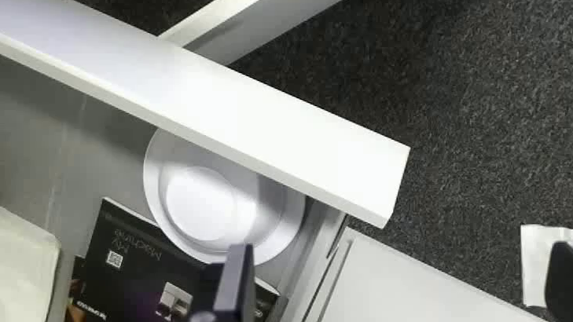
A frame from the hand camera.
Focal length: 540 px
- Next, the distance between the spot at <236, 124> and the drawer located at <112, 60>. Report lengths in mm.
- Roughly 107 mm
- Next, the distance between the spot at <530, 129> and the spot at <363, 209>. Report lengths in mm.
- Roughly 866 mm
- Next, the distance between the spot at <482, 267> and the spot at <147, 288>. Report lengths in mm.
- Roughly 853 mm
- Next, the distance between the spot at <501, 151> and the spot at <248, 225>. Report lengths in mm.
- Roughly 794 mm
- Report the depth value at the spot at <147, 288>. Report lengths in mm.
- Roughly 576 mm
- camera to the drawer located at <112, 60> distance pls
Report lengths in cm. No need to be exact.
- Roughly 40 cm
